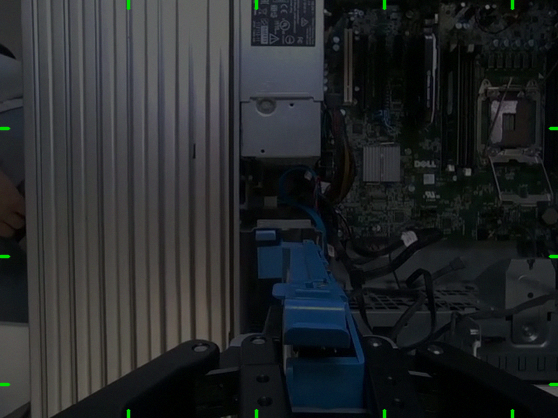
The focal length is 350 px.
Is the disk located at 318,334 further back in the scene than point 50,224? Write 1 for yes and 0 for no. 0
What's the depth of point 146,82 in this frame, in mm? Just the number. 435
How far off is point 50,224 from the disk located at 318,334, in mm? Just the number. 460
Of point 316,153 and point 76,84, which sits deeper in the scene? point 76,84
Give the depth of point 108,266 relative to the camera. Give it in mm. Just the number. 443
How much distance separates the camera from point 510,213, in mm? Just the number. 412
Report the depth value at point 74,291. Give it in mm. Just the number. 450
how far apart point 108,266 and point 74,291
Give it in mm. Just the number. 60
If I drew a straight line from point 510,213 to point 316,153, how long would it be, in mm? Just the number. 291
